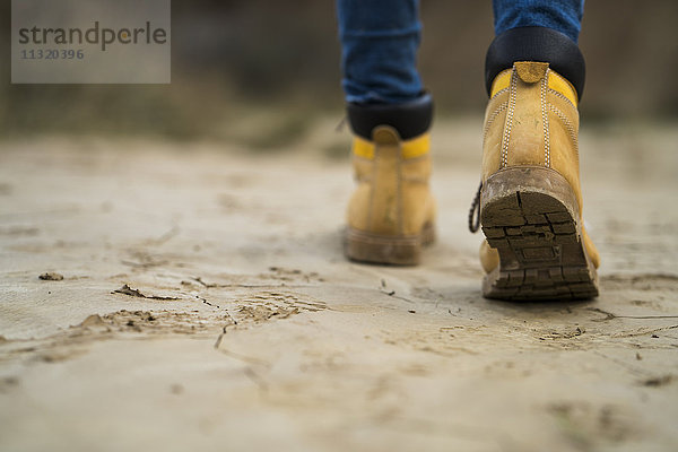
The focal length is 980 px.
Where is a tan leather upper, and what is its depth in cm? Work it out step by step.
Pixel: (532, 132)
Edges: (496, 263), (530, 62)
Size in the image = √((530 − 496)² + (263 − 62)²) = 204 px
True size ≈ 18.9 cm
Depth = focal length × true size ÷ size in the image = 980 × 18.9 ÷ 204 = 90.8 cm
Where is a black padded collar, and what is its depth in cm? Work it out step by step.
Pixel: (536, 52)
Edges: (488, 49), (583, 59)
Size in the image = √((583 − 488)² + (59 − 49)²) = 96 px
True size ≈ 8.9 cm
Depth = focal length × true size ÷ size in the image = 980 × 8.9 ÷ 96 = 90.9 cm
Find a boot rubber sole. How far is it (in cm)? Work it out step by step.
Pixel: (535, 237)
Edges: (511, 167), (556, 298)
Size in the image = √((556 − 511)² + (298 − 167)²) = 139 px
True size ≈ 12.7 cm
Depth = focal length × true size ÷ size in the image = 980 × 12.7 ÷ 139 = 89.5 cm
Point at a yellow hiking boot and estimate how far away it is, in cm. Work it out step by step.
Pixel: (532, 189)
Edges: (526, 62), (539, 297)
Size in the image = √((539 − 526)² + (297 − 62)²) = 235 px
True size ≈ 21.7 cm
Depth = focal length × true size ÷ size in the image = 980 × 21.7 ÷ 235 = 90.5 cm
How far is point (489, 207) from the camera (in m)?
0.870
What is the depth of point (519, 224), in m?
0.885
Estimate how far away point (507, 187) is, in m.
0.867
